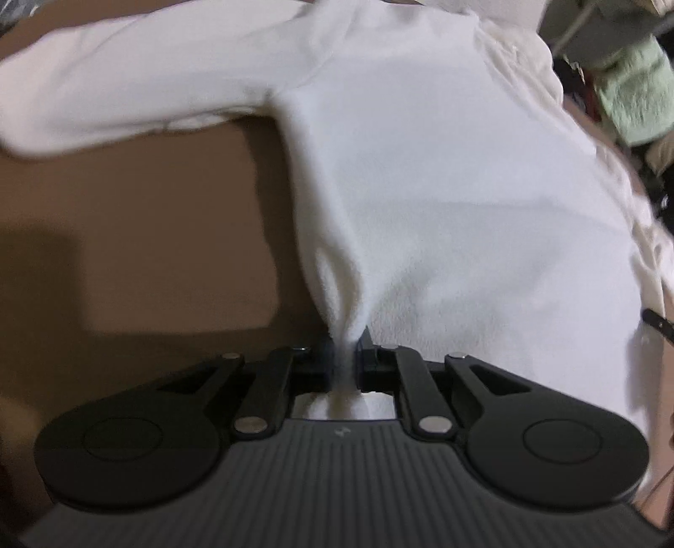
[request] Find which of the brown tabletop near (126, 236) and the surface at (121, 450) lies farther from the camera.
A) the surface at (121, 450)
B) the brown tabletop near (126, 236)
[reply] B)
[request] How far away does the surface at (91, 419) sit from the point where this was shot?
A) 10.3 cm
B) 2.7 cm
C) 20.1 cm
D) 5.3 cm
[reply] D)
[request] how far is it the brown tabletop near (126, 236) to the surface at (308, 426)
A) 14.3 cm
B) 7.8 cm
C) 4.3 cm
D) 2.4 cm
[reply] A)
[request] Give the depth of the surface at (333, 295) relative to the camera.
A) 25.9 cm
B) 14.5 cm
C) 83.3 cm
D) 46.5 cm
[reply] B)
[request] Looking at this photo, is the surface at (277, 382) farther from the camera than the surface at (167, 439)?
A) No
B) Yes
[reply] B)
